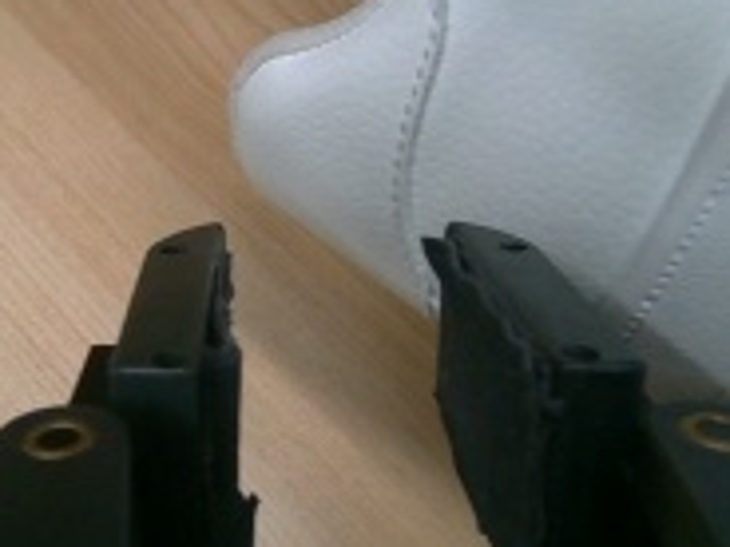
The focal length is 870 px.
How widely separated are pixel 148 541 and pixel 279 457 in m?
0.105

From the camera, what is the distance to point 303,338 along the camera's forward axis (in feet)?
0.603

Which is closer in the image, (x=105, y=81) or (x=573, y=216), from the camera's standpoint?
(x=573, y=216)

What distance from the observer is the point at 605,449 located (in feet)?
0.248

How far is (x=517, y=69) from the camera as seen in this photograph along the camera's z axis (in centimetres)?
11.3

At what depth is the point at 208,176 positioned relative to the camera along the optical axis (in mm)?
190

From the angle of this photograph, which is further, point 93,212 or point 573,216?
point 93,212

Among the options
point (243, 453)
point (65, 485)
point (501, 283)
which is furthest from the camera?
point (243, 453)

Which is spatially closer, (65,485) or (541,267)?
(65,485)

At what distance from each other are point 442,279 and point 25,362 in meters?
0.111

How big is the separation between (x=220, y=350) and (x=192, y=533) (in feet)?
0.056

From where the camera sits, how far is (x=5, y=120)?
194mm

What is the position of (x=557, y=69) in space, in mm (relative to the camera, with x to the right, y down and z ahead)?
(24, -26, 112)

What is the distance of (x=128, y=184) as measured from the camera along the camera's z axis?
0.625 feet

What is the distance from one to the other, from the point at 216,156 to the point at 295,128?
68 millimetres

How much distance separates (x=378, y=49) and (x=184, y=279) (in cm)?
4.6

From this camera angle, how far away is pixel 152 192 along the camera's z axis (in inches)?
7.48

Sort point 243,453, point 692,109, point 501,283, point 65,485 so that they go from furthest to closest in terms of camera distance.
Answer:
point 243,453 > point 692,109 > point 501,283 > point 65,485

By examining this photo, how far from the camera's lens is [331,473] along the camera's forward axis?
17.9cm

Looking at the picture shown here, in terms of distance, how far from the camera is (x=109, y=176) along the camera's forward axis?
19.1 cm

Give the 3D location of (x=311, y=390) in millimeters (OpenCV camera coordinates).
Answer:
(-12, 24, 182)

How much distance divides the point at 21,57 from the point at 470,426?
6.08 inches

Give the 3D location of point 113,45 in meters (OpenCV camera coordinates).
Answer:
(-0.060, -0.054, 0.196)
